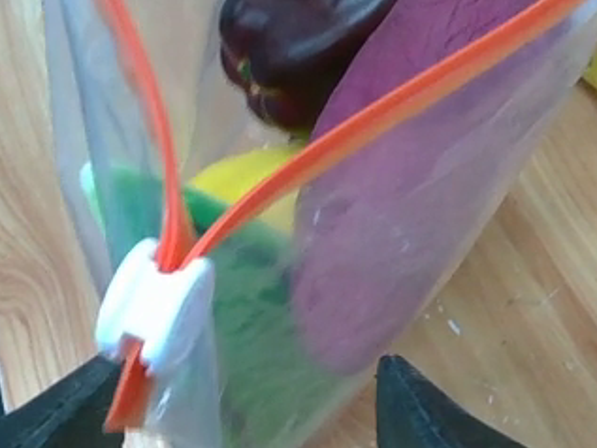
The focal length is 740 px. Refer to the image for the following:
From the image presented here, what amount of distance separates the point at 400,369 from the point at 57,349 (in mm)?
258

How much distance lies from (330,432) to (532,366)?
0.319ft

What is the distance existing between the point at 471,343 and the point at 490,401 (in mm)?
29

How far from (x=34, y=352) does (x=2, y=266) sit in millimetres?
56

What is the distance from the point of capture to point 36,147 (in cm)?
41.9

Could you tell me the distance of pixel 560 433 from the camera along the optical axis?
1.035ft

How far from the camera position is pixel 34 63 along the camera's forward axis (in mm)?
456

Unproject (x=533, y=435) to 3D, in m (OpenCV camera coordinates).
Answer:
(0.103, 0.093, 0.316)

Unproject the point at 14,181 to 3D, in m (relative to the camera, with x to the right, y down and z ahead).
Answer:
(-0.159, -0.023, 0.407)

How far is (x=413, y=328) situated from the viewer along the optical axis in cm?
34.5

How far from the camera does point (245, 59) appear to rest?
20.3 cm

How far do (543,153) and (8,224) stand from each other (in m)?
0.289

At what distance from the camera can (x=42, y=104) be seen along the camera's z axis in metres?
0.437

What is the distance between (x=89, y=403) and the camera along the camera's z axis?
0.387 feet

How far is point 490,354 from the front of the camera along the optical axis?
0.337 metres

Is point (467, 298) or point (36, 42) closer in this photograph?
point (467, 298)

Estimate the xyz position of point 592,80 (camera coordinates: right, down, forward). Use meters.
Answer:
(0.158, -0.077, 0.403)

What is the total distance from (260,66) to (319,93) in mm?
18

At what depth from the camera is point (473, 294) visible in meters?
0.354
